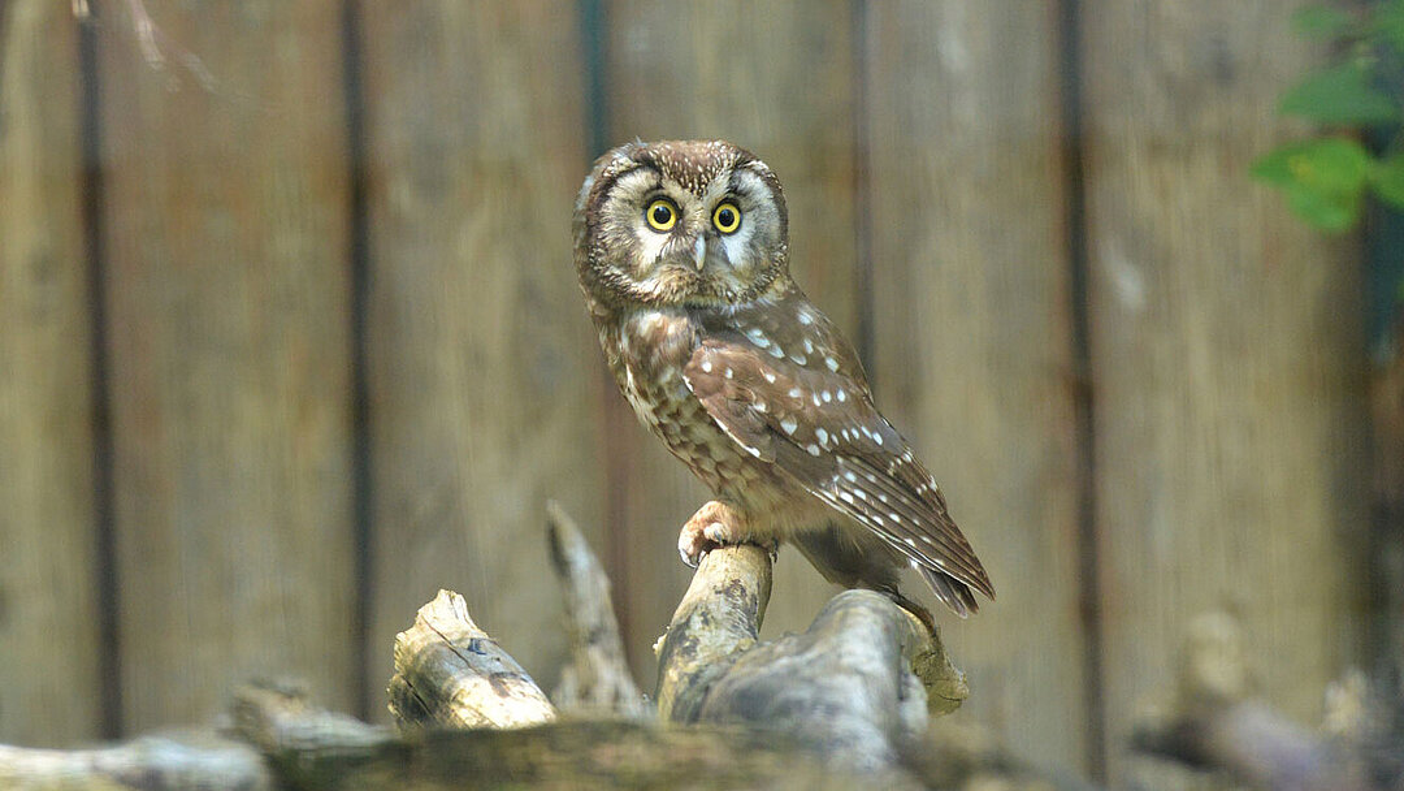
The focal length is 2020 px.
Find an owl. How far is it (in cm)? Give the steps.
Pixel: (754, 372)
Endpoints: (607, 154), (927, 621)
Size in the image = √((927 − 607)² + (621 − 154)²) = 566 px
True size ≈ 26.6 cm
Depth = focal length × true size ÷ size in the image = 2020 × 26.6 ÷ 566 = 94.9 cm
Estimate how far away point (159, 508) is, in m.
1.01
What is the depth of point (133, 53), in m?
0.98
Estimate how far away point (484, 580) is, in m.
1.02
